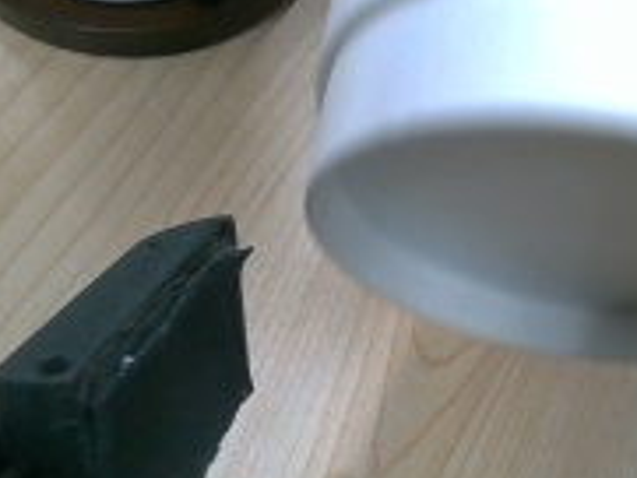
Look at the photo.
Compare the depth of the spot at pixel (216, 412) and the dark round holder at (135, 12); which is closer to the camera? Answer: The spot at pixel (216, 412).
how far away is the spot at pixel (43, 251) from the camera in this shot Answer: 20.2 centimetres.
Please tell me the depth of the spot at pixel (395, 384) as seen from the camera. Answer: 18.5 centimetres.
